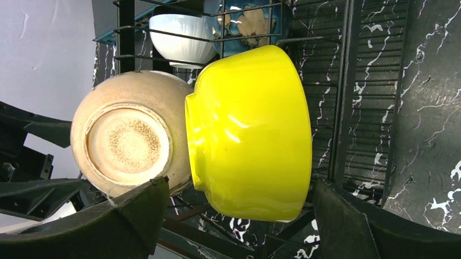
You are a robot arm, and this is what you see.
Would you say the white bowl seen at (179, 49) is left or right of the gripper?
(1) right
(2) left
=> 2
Hey, is the dark blue glazed bowl seen at (246, 23) within 10 centimetres of your fingertips right now?
(1) Yes
(2) No
=> 2
Along the direction of approach, how far does the white bowl seen at (179, 49) lie ahead of the tips?
(1) 53.4 centimetres
(2) 95.9 centimetres
(3) 29.8 centimetres
(4) 172.2 centimetres
=> 3
